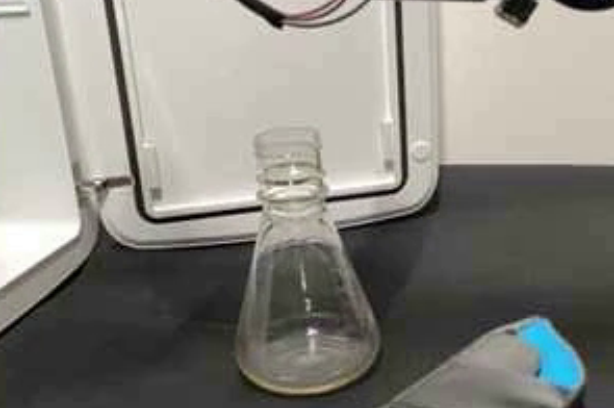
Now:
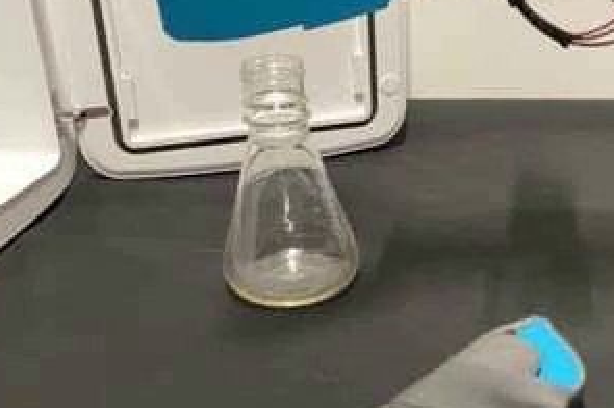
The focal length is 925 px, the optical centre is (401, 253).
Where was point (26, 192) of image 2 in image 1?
[42, 264]
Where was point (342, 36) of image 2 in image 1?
[371, 101]
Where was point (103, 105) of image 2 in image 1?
[125, 173]
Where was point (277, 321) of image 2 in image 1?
out of view
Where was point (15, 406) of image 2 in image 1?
out of view
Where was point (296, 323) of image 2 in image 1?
out of view
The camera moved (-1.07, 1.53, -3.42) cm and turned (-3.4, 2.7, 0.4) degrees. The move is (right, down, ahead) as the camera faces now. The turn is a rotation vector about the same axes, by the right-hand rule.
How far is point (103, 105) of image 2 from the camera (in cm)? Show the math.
Same point in image 1: (125, 173)
Lens distortion: small
Without the rotation = (125, 173) rotated by (3.4, -2.7, -0.4) degrees = (74, 118)
Parallax in x = 74 - 103 = -29 px
Pixels from centre = 74 - 401 = -327 px
Depth = (focal length * move right - pixels from centre * move ahead) / parallax = (925 * (-1.07) - (-327) * (-3.42)) / (-29) = (-989.75 - 1118.34) / (-29) = -2108.09 / (-29) = 72.7 cm
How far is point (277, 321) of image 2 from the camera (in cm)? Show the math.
Same point in image 1: out of view, so can't triangulate
Depth ~ 52.0 cm
